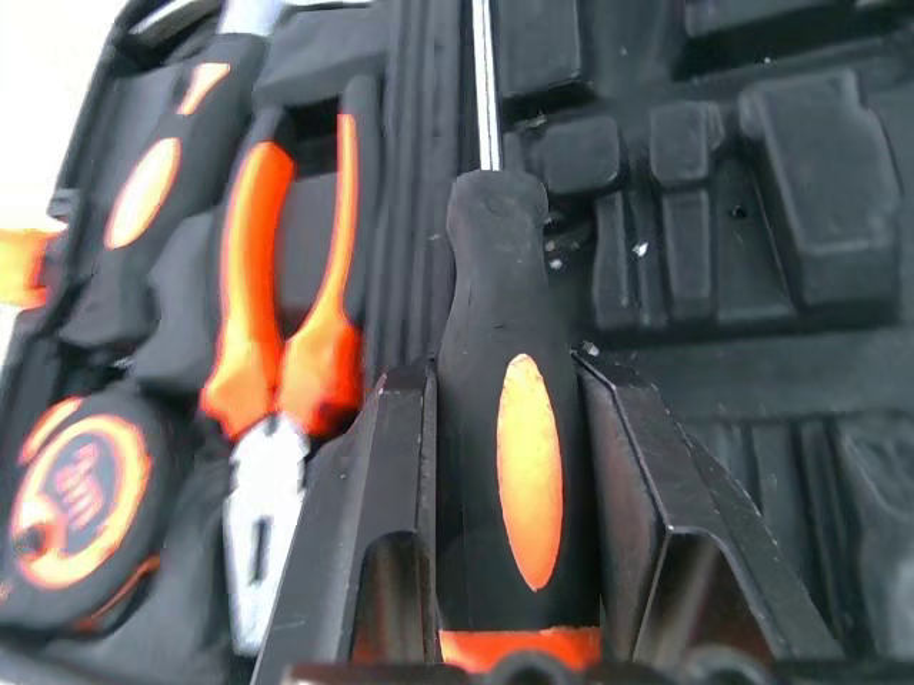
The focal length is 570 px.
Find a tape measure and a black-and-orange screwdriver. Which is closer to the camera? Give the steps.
Tape measure: at (80, 485), depth ≈ 15.0 cm
Black-and-orange screwdriver: at (527, 455), depth ≈ 7.4 cm
Compare the depths: 7.4 < 15.0
Closer to the camera: black-and-orange screwdriver
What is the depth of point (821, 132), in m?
0.11
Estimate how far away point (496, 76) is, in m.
0.15
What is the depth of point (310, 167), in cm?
17.4
